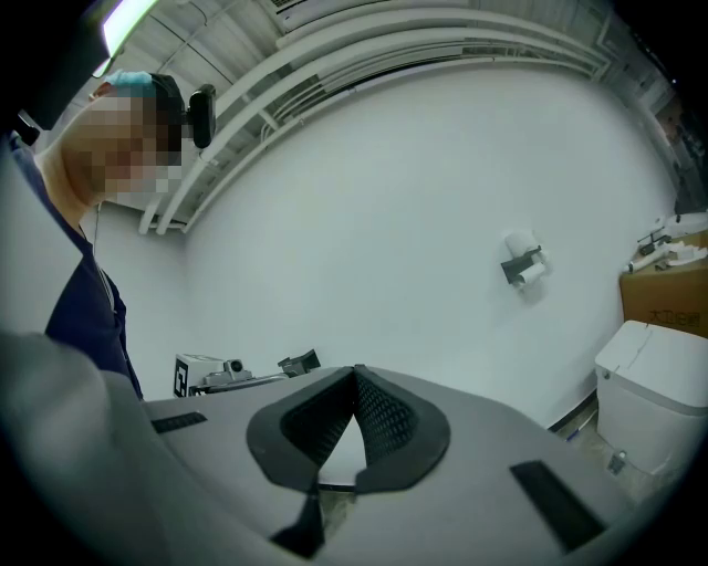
### I'd like the distance from the camera to the spot at pixel column 313, row 197.
1. 151.2 cm
2. 273.5 cm
3. 46.2 cm
4. 83.6 cm
4. 83.6 cm

### Distance of the spot at pixel column 294, row 257 from the lens?
1. 26.4 cm
2. 85.4 cm
3. 47.5 cm
2. 85.4 cm

### how far away is the spot at pixel column 294, row 257 from the spot at pixel column 342, row 282
1. 30.7 cm
2. 61.0 cm
1. 30.7 cm

### When you look at this picture and think about how far things are from the camera, which would you say is nearer, the spot at pixel column 305, row 291 or the spot at pixel column 230, row 230?
1. the spot at pixel column 305, row 291
2. the spot at pixel column 230, row 230
1. the spot at pixel column 305, row 291

